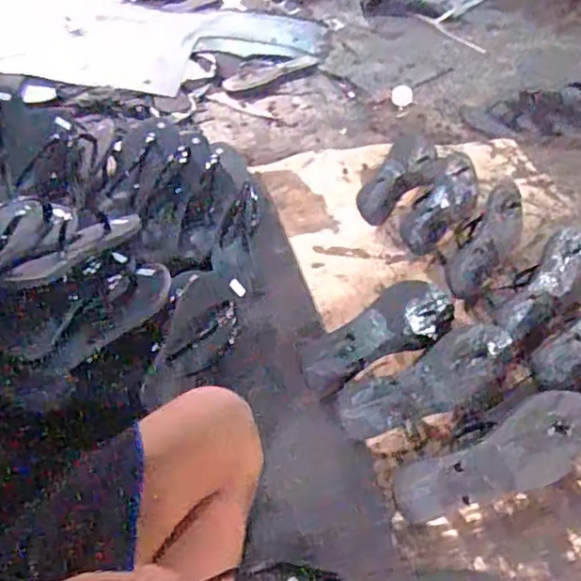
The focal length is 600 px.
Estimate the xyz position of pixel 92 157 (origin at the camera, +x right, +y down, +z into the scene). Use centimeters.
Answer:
(-30.6, -20.5, 91.9)

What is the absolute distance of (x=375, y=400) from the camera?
0.718 metres

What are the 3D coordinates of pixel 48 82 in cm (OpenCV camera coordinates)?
(-50.4, -43.3, 123.5)

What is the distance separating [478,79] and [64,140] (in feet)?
2.918

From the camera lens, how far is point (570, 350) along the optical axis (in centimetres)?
77.0

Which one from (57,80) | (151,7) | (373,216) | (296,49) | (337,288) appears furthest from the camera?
(151,7)

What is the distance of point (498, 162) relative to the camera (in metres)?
1.122

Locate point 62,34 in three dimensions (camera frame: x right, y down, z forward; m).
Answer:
(-0.516, -0.580, 1.343)

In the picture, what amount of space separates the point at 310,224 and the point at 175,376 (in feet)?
1.335

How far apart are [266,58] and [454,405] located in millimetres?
981

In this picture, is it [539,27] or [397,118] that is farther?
[539,27]

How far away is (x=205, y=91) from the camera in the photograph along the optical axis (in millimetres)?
1305

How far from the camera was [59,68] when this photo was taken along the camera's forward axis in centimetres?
125.9

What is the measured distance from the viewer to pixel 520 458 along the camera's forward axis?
2.205 feet

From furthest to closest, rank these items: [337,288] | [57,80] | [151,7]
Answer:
[151,7] → [57,80] → [337,288]

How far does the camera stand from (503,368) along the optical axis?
776 mm

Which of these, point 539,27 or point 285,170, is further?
point 539,27

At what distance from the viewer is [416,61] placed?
1364 millimetres

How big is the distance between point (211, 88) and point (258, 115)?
134mm

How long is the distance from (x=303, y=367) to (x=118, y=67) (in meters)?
0.908

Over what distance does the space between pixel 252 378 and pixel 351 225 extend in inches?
15.04

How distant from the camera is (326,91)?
1.323m

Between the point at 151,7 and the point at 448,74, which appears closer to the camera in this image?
the point at 448,74
